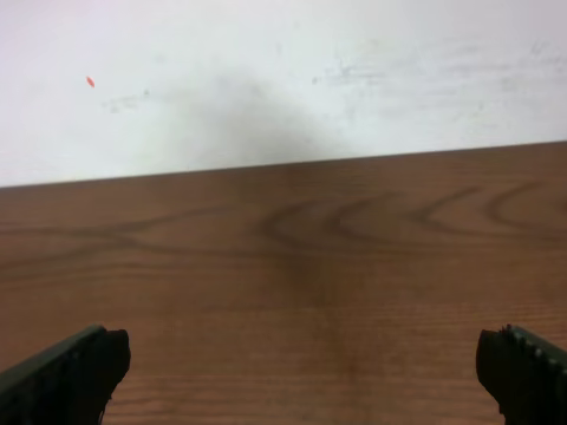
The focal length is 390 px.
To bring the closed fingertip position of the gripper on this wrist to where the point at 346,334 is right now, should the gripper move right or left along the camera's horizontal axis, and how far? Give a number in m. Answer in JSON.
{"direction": "right", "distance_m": 0.066}

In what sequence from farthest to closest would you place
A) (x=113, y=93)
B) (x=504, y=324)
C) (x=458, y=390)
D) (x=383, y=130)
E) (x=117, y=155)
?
(x=117, y=155) > (x=383, y=130) > (x=113, y=93) > (x=504, y=324) > (x=458, y=390)

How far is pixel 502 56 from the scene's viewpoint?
40.7 centimetres

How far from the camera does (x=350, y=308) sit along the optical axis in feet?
1.443

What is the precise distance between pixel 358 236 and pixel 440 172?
15.4 centimetres

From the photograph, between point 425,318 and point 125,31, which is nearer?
point 125,31

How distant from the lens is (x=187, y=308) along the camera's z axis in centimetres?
46.3

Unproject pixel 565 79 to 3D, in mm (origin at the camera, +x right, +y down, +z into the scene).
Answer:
(335, -158, 433)

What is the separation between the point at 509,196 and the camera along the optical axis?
491 mm

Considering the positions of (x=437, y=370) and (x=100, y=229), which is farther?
(x=100, y=229)

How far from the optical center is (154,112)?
47.4cm

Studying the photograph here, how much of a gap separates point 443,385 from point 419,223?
0.193 metres

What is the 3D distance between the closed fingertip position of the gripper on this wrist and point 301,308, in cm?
36.0

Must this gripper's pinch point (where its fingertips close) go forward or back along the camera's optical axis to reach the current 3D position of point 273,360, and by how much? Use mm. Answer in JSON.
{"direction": "forward", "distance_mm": 325}

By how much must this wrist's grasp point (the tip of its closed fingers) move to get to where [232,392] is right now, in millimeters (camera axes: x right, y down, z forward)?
(-59, 157, 313)

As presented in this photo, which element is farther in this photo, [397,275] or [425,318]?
[397,275]

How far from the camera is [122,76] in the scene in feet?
1.405

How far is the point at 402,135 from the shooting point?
51.3cm

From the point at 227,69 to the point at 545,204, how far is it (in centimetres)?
43.2

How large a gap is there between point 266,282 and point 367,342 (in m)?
0.137

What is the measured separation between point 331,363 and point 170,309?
7.83 inches

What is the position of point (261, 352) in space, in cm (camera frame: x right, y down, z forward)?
(-2.4, 15.5, 42.6)

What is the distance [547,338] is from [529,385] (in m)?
0.407

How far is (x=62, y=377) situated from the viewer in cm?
7.7

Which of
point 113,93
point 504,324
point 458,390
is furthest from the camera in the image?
point 113,93

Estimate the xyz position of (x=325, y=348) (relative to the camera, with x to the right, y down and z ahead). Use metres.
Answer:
(0.046, 0.150, 0.420)

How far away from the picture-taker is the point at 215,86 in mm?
441
